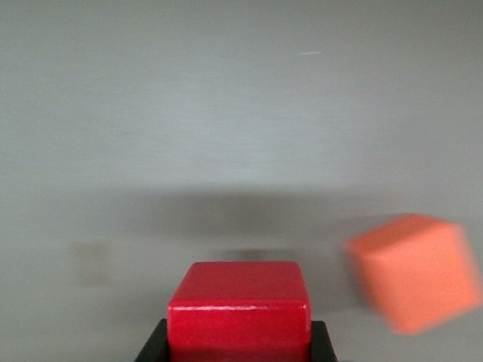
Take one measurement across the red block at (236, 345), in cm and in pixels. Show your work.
True size ~ 4.9 cm
Opposite edges: (169, 345), (309, 345)
Apparent size = 309 - 169 = 140 px
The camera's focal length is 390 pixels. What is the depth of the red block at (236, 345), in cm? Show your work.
Depth = focal length * true size / apparent size = 390 * 4.9 / 140 = 13.7 cm
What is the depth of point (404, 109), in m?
0.256
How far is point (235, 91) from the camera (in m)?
0.249
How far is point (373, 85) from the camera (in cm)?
25.4
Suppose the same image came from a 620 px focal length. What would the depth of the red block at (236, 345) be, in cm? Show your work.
Depth = focal length * true size / apparent size = 620 * 4.9 / 140 = 21.7 cm
